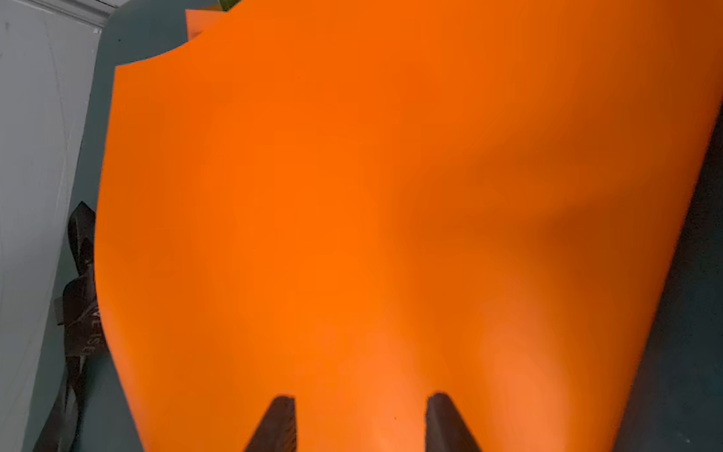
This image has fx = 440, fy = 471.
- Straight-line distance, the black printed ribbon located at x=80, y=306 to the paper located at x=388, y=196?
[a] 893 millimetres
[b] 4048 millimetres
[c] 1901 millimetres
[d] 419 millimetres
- [d]
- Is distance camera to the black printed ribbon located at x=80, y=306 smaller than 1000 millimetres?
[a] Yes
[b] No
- [a]
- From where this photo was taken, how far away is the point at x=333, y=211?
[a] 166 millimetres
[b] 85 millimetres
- [a]
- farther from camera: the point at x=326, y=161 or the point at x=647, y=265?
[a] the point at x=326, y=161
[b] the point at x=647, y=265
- [a]
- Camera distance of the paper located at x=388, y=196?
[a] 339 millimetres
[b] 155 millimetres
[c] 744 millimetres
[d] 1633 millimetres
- [b]
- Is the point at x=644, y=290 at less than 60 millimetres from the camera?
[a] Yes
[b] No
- [b]
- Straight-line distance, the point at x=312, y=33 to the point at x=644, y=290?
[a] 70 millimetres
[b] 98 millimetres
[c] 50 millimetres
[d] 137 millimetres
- [d]
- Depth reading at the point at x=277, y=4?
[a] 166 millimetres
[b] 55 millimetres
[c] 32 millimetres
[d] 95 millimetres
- [a]
